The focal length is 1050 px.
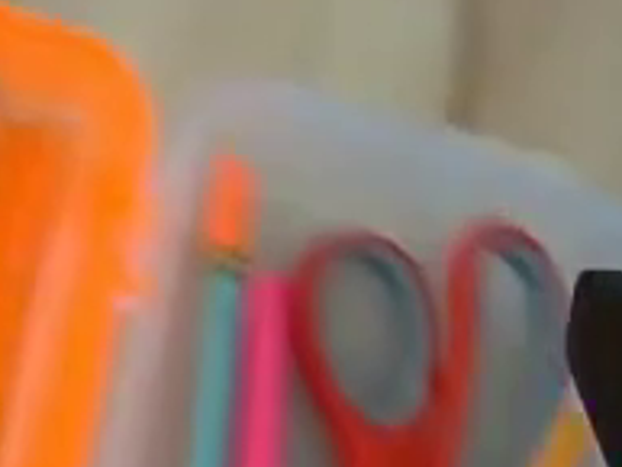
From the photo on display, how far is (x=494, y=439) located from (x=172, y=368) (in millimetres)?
82

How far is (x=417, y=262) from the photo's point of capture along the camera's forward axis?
0.280m

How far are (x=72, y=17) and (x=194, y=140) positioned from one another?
0.045m

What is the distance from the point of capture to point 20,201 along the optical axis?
0.790 ft

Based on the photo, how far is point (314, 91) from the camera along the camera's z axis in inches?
11.19

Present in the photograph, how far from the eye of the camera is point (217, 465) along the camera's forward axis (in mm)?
241

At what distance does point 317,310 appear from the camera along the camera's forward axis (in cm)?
26.0

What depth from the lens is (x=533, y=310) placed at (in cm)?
29.0

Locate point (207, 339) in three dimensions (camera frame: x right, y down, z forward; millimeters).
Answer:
(-25, 25, 250)

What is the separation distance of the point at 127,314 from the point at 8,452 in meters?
0.042

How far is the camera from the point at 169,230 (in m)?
0.255

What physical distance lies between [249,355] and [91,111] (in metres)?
0.070

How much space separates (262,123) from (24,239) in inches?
2.83

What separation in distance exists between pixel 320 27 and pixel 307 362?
0.311ft

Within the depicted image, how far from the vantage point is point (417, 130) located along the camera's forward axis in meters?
0.294

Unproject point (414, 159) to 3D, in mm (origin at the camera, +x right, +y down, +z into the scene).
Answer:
(26, -20, 291)

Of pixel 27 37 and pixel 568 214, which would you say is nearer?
pixel 27 37

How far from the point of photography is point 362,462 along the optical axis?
25.0cm

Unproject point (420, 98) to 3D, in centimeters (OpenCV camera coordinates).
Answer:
(2.9, -3.8, 29.7)
